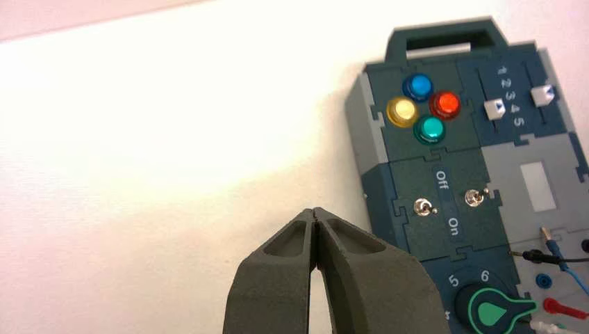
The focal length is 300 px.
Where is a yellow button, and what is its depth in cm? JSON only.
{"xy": [401, 108], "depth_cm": 29.7}
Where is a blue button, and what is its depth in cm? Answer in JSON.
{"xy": [418, 88], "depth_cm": 30.2}
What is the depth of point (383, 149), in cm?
29.6
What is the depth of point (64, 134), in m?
0.368
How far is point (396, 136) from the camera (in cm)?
29.9
